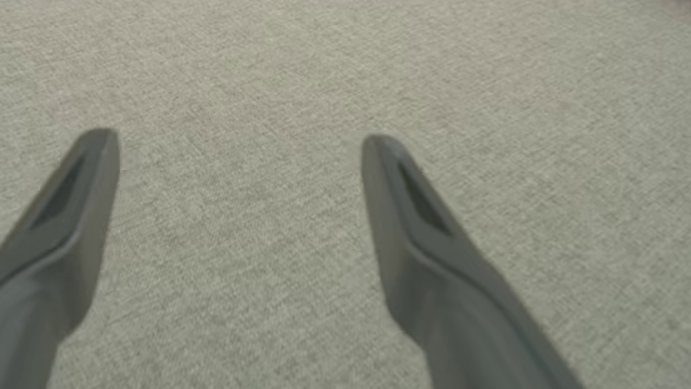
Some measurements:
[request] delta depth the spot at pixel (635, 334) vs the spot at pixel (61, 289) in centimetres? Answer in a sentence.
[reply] The spot at pixel (635, 334) is 11.1 centimeters farther back.
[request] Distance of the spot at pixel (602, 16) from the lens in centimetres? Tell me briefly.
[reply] Maybe 33.9 centimeters.
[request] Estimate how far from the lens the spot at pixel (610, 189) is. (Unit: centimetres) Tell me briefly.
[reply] 22.9 centimeters.
